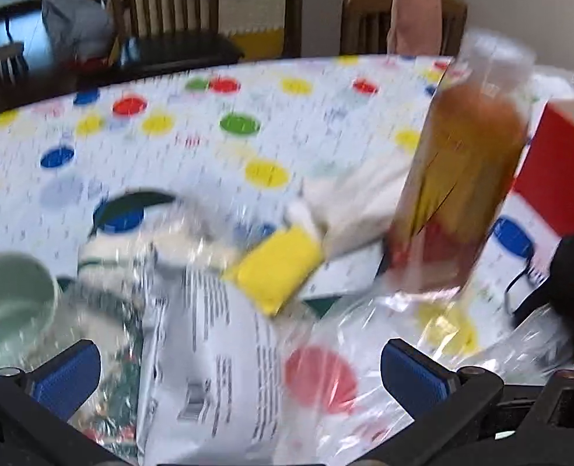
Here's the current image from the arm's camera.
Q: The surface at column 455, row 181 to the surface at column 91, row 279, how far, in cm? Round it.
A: Estimated: 23 cm.
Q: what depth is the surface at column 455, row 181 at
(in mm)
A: Estimated at 237 mm.
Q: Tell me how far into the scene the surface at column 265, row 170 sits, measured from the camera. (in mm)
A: About 401 mm from the camera.
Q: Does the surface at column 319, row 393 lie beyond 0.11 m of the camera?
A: Yes
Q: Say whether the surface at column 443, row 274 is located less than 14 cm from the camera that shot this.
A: No
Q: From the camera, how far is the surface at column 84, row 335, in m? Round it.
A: 0.22 m from the camera.
